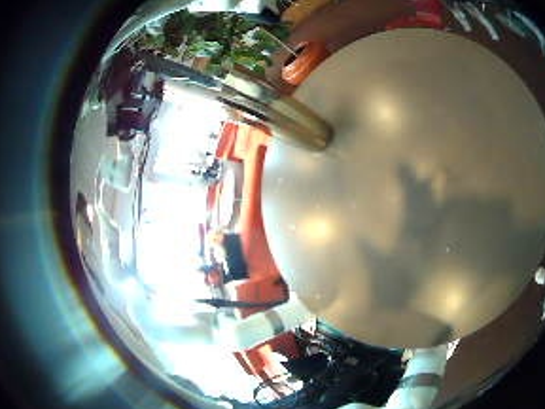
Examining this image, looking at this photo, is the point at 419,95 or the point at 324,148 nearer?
the point at 419,95

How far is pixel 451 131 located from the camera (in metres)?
0.081

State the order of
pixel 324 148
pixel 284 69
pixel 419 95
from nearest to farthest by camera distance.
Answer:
pixel 419 95 < pixel 324 148 < pixel 284 69

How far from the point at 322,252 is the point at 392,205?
20.1cm

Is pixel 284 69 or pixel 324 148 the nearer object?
pixel 324 148

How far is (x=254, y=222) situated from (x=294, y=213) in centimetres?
66.5

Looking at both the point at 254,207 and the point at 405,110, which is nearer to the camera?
the point at 405,110

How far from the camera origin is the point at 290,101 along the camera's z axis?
0.784 feet

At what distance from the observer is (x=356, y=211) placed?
0.829 feet

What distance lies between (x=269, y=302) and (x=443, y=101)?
1959mm

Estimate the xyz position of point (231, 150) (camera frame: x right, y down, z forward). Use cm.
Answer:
(-86.9, -104.0, 283.2)

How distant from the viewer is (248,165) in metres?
1.141

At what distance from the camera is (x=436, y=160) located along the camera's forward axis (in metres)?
0.115

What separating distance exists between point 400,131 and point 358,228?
214 mm

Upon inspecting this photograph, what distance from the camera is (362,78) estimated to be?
22.5 cm

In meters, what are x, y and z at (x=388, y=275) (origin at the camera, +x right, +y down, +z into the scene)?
(0.194, 0.142, 0.188)

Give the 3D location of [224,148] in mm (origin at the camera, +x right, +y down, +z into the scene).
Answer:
(-1135, -1180, 3107)

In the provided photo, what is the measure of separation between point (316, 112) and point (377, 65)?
231 mm

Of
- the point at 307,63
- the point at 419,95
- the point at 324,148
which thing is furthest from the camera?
the point at 307,63

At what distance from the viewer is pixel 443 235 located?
109mm

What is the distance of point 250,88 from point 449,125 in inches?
14.18

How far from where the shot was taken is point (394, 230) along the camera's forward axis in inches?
7.25

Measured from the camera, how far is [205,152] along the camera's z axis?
510.5cm
